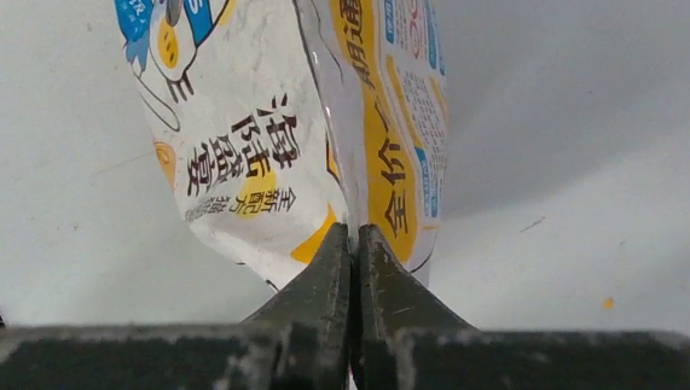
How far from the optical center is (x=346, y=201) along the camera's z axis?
14.7 centimetres

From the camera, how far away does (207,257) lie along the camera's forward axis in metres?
0.392

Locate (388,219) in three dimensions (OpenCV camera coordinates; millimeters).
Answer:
(14, 8, 168)

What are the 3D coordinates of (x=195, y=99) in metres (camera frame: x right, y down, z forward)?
(-0.063, -0.040, 0.220)

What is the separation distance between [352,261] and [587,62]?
0.398 meters

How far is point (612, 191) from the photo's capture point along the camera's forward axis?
435 millimetres

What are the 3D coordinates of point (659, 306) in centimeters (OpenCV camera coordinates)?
(27.0, 9.5, 44.1)

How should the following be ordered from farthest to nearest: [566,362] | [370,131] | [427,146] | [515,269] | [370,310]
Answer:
[515,269] > [427,146] > [370,131] > [370,310] > [566,362]

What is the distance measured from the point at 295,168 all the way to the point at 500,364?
13.9cm

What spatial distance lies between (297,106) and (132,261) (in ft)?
0.907

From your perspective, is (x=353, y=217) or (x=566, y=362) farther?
(x=353, y=217)

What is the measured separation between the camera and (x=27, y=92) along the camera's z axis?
1.233 feet

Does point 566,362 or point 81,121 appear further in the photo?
point 81,121

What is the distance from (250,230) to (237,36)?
0.066 metres

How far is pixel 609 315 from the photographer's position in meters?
0.434

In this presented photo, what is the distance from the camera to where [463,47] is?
0.418 meters

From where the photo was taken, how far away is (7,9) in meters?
0.374

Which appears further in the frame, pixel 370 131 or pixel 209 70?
pixel 209 70

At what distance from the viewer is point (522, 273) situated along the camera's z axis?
1.391 feet

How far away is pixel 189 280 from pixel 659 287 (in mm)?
389

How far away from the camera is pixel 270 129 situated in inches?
6.90

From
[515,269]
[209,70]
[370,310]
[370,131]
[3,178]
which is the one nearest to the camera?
[370,310]

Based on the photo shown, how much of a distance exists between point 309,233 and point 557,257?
0.329 meters
